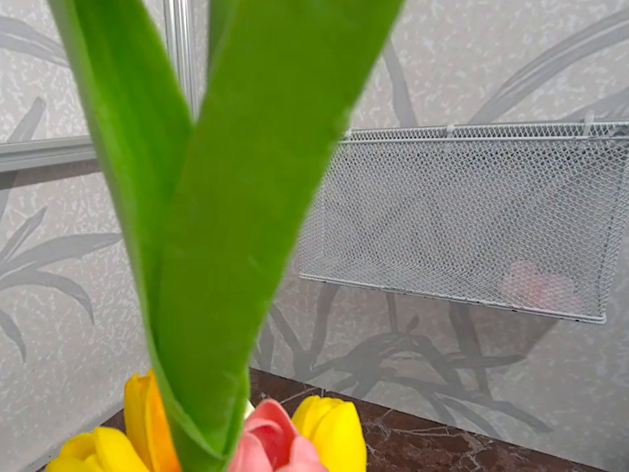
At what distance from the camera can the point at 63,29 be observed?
0.220ft

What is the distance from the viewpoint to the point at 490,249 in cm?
66.7

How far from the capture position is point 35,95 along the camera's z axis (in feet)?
1.824

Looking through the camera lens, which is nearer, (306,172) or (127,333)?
(306,172)

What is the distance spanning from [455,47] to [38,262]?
600 mm

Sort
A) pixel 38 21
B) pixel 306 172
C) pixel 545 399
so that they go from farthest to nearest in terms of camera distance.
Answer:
pixel 545 399 → pixel 38 21 → pixel 306 172

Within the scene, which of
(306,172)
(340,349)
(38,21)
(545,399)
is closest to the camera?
(306,172)

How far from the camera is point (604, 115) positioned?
2.033ft

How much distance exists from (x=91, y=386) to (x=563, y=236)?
26.28 inches

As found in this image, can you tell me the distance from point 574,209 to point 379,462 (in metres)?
0.359

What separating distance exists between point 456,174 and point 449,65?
129 millimetres

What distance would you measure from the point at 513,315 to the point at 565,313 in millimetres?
139

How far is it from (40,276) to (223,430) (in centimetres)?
61.2

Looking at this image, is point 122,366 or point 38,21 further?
point 122,366

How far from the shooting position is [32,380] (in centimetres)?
56.3

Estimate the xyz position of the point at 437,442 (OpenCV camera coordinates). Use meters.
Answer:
(0.157, 0.261, 0.653)

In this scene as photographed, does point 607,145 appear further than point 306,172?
Yes

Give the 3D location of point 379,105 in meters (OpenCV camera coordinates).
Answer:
(0.082, -0.167, 0.708)

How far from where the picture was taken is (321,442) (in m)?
0.153

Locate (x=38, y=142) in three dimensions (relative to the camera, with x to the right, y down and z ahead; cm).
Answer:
(-34.0, -11.1, 52.4)

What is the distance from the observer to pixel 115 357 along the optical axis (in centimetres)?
70.8

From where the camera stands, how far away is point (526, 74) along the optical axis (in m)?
0.639

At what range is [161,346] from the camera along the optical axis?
7.3 centimetres
